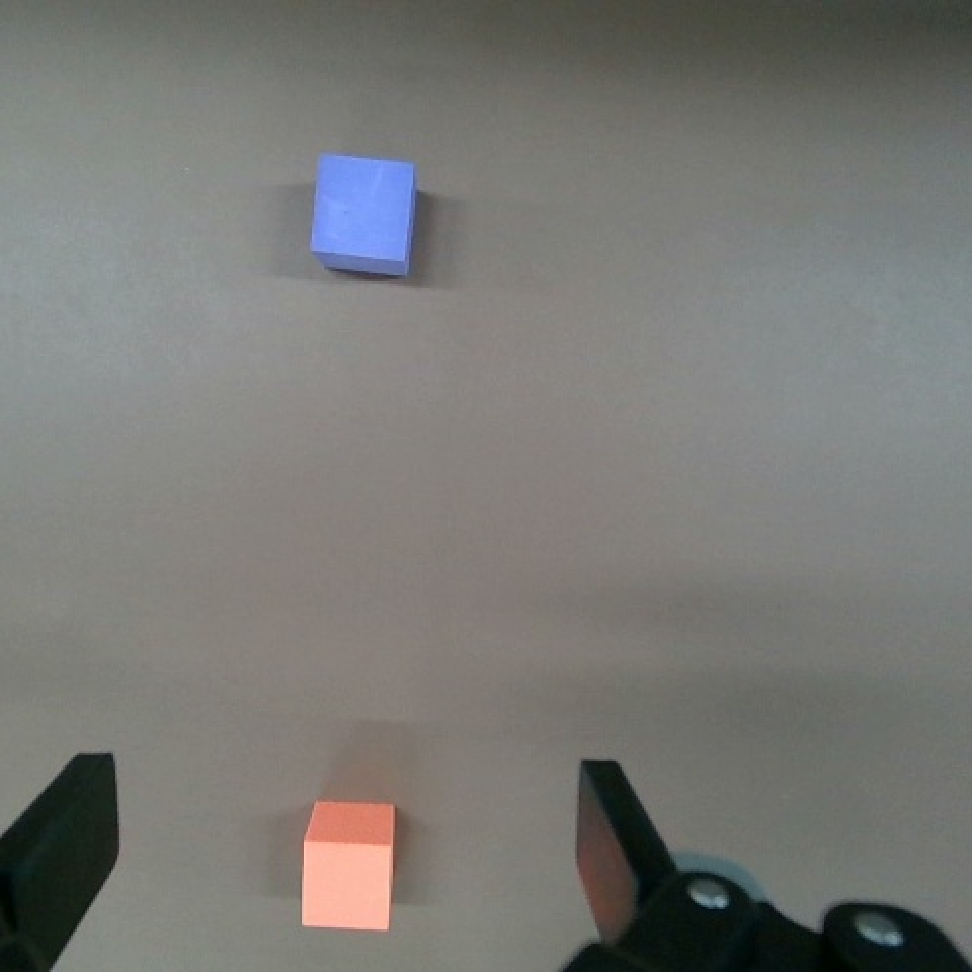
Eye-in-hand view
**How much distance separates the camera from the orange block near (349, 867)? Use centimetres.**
It's about 53.6 centimetres away.

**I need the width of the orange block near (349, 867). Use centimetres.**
6.3 centimetres, roughly.

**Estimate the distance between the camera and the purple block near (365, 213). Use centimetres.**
Around 48.7 centimetres.

